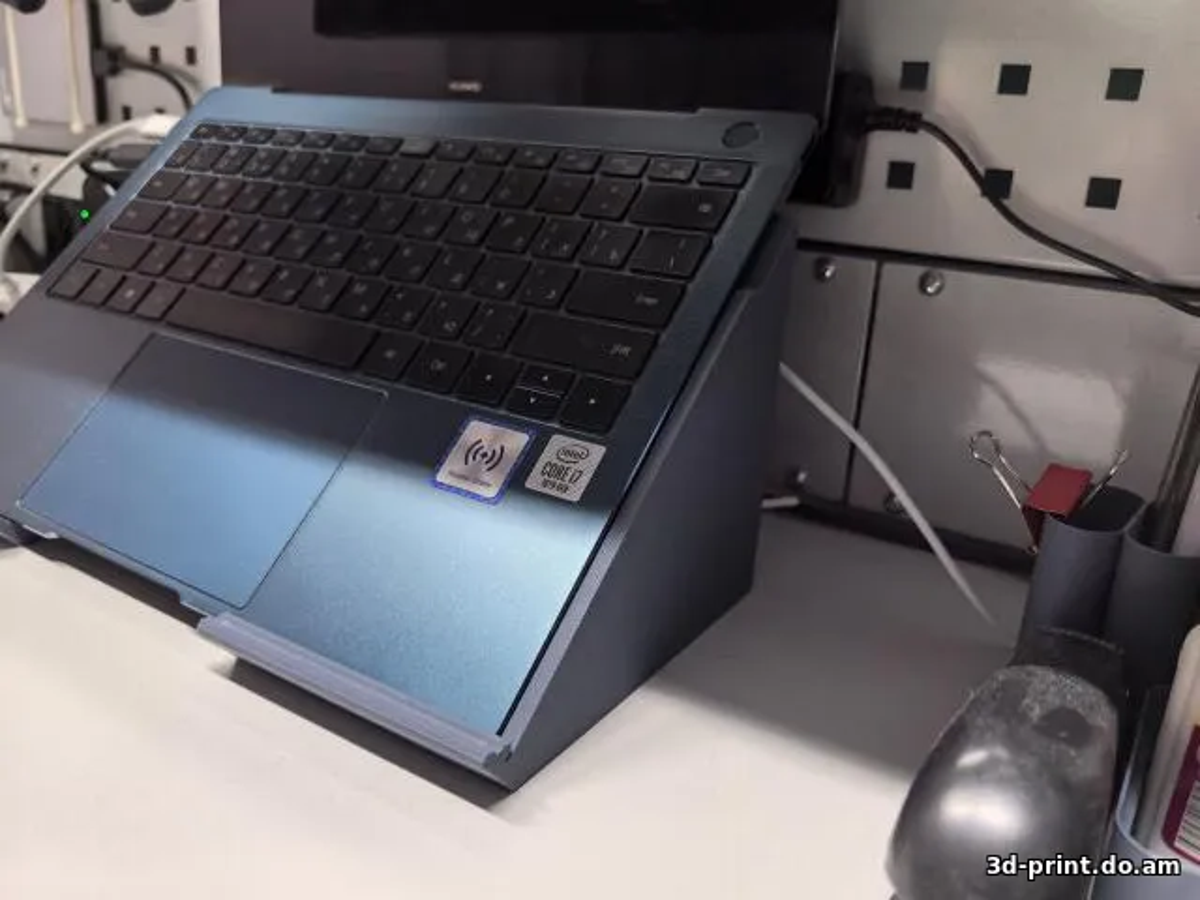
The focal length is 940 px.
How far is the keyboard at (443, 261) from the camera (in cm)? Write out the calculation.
Edges: (87, 248), (686, 296)
True span ≈ 21.1 cm
Span in the image = √((686 - 87)² + (296 - 248)²) = 601 px
Distance = focal length × true span / span in the image = 940 × 21.1 / 601 = 33.0 cm
